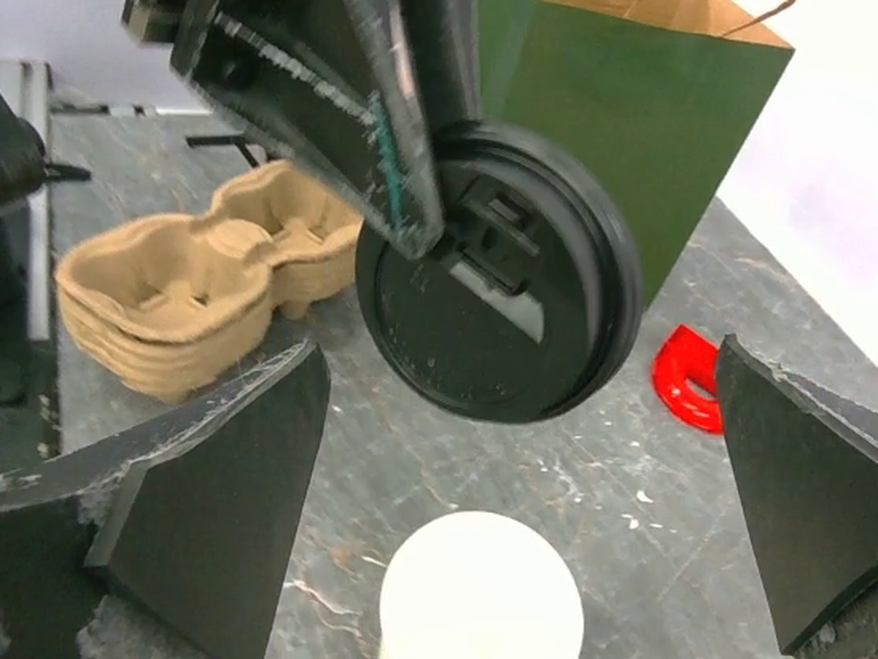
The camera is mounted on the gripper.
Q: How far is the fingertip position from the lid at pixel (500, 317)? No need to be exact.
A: 4 centimetres.
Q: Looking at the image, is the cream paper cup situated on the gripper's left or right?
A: Left.
